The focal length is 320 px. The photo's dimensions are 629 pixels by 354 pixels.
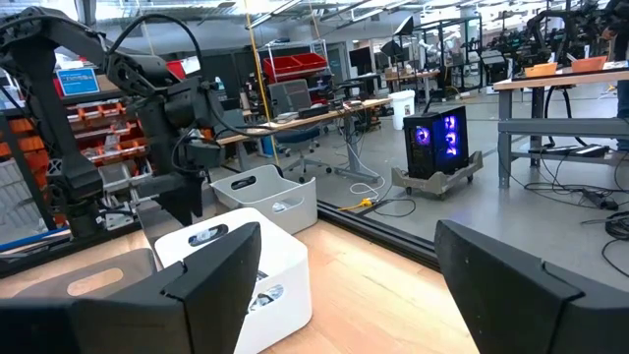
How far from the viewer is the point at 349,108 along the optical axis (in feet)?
8.68

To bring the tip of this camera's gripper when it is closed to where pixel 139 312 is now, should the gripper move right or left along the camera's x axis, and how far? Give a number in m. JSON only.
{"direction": "left", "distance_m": 0.036}

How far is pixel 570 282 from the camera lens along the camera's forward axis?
0.206 feet

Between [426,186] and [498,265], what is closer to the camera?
[498,265]

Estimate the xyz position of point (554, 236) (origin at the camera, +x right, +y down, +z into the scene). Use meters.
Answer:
(1.251, 0.304, 1.643)

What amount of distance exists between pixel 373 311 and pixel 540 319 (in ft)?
0.97

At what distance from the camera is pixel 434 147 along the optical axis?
2.31 meters

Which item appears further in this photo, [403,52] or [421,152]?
[403,52]

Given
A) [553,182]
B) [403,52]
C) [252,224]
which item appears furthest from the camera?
[403,52]

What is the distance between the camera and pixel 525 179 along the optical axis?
2.33 m

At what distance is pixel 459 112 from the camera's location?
242.3 cm

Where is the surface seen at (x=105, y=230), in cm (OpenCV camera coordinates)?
(-44.0, 11.0, 66.4)

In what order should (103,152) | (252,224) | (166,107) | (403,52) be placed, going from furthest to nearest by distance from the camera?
(403,52) → (103,152) → (166,107) → (252,224)

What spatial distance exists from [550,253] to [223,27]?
4.18 meters

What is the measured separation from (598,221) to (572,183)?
0.53 metres

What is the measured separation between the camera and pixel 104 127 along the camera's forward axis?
1.67 m

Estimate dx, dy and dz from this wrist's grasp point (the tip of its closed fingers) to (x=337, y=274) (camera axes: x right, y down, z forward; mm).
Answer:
(18, 105, 299)

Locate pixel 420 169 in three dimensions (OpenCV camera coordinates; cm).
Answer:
(80.1, -6.5, 242.3)

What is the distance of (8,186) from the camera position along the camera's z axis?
2.13m

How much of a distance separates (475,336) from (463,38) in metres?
4.92

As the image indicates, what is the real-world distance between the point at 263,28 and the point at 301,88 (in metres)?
2.07

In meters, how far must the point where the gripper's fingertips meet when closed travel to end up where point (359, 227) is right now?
0.40

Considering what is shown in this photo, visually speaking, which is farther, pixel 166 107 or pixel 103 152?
pixel 103 152

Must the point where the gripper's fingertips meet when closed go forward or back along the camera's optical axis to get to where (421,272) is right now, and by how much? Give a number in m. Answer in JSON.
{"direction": "forward", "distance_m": 0.274}

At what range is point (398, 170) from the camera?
2529 millimetres

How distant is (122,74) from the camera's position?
46.5 centimetres

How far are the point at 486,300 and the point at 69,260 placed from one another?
74.4 cm
